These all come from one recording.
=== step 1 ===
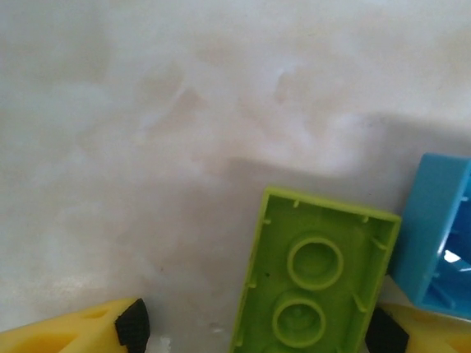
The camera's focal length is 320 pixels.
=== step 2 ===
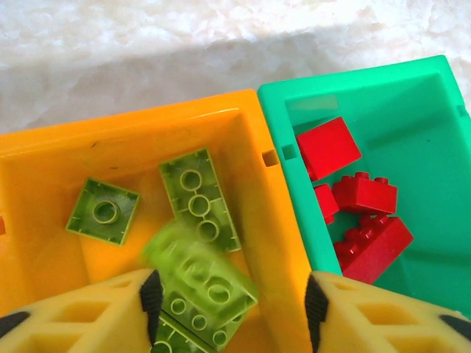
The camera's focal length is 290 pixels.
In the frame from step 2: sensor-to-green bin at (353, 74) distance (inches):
6.0
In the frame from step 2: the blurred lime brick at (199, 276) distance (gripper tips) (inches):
2.9
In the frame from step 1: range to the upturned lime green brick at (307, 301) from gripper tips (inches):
0.8
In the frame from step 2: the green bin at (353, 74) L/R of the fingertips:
right
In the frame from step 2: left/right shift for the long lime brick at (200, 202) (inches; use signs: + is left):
0.8
